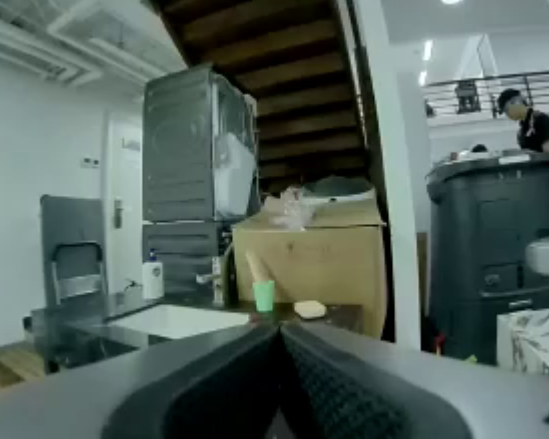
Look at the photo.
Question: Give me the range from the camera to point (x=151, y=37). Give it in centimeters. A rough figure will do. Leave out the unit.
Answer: 205

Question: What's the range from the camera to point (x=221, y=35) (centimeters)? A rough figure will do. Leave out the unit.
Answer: 197

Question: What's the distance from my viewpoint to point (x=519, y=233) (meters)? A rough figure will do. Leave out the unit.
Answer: 1.04

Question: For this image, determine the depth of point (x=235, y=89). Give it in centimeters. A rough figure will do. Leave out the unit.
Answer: 168

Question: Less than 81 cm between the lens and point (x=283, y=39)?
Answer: No

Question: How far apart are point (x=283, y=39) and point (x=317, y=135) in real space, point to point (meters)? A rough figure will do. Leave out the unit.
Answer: 1.01

